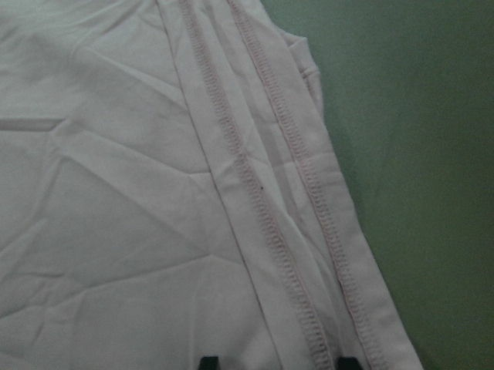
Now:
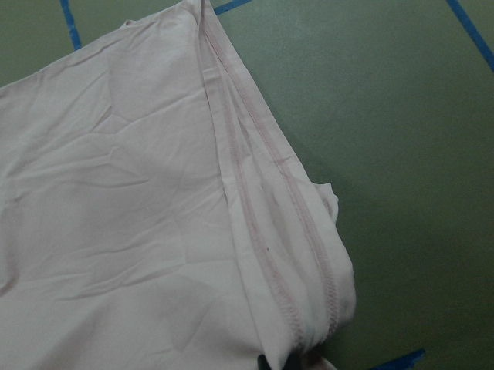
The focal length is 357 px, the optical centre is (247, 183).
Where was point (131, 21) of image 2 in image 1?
out of view
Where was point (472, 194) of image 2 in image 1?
out of view
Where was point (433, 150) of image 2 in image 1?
out of view
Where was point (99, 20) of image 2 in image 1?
out of view
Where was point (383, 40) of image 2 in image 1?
out of view
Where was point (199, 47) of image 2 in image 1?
out of view
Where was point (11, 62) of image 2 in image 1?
out of view
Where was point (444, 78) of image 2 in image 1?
out of view
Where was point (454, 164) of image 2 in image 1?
out of view
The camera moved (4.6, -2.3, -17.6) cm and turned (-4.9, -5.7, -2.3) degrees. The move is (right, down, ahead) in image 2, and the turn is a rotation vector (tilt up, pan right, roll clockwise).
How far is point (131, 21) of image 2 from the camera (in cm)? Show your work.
In image 1: out of view, so can't triangulate
Depth ≈ 41.1 cm
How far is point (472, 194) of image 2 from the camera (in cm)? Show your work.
In image 1: out of view, so can't triangulate
Depth ≈ 31.7 cm
